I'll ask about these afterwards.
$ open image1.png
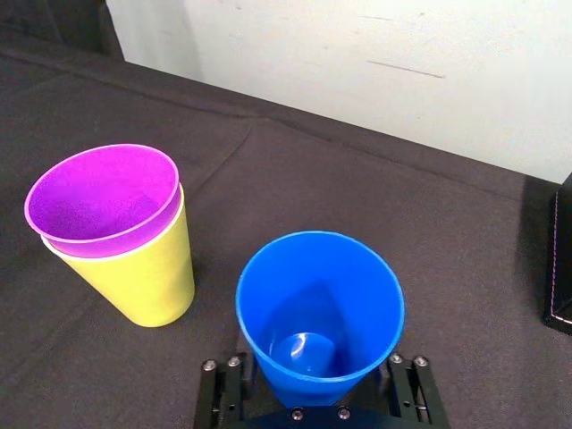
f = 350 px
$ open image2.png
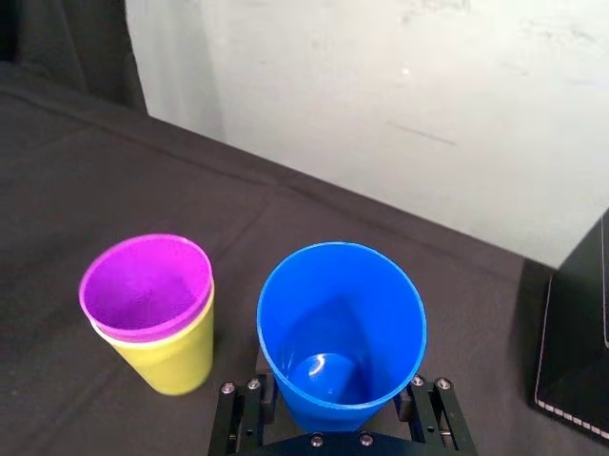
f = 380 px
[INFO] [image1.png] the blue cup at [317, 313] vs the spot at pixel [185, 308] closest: The blue cup at [317, 313].
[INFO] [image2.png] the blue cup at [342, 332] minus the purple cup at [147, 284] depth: -1.6 inches.
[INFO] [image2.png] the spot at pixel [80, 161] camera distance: 16.2 inches.
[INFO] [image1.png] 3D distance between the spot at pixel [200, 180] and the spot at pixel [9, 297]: 6.0 inches.
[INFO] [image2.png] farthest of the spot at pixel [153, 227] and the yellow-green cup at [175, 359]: The spot at pixel [153, 227].
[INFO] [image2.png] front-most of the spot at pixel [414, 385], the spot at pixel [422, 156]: The spot at pixel [414, 385].
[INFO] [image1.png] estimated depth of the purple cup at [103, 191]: 7.2 inches.
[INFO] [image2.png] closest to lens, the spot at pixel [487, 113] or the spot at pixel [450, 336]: The spot at pixel [450, 336].
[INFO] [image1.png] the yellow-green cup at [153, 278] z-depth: 6.6 inches.
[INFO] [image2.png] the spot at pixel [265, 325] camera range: 6.1 inches.
